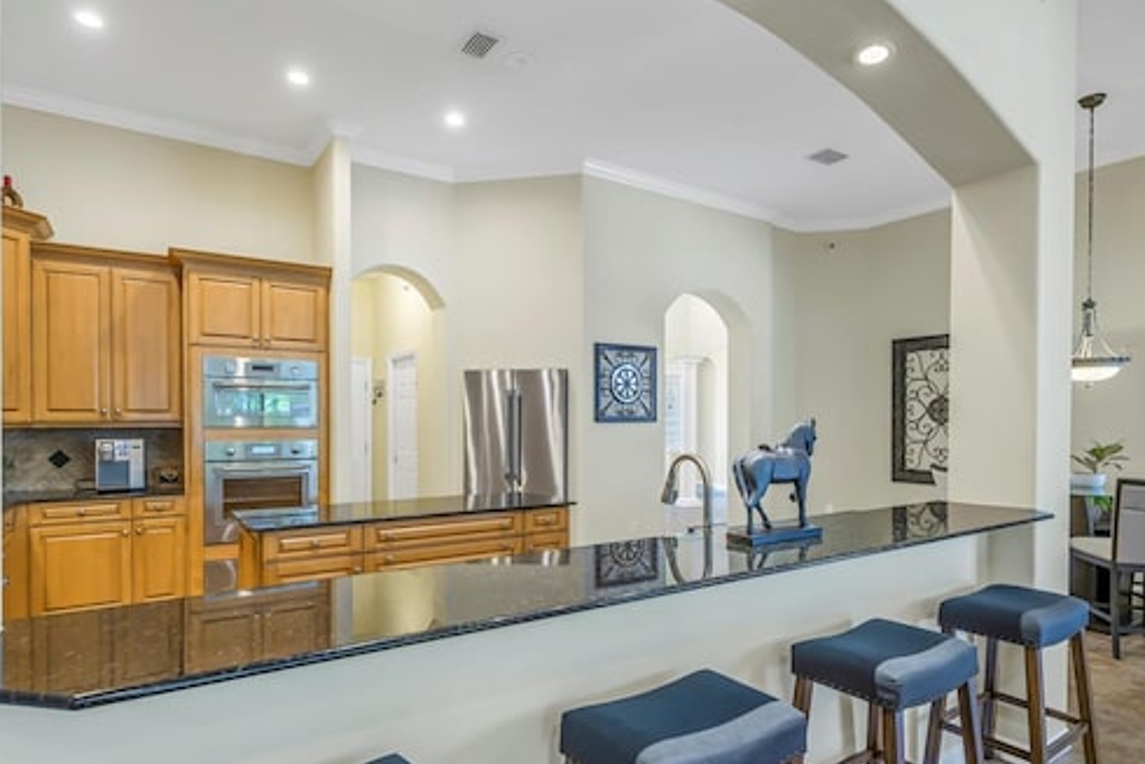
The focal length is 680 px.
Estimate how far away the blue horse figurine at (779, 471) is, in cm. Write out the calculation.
Opposite edges: (800, 423), (800, 529)
Physical size ≈ 33.8 cm
Size in pixels = 529 - 423 = 106 px
Depth = focal length * physical size / size in pixels = 680 * 33.8 / 106 = 216.8 cm
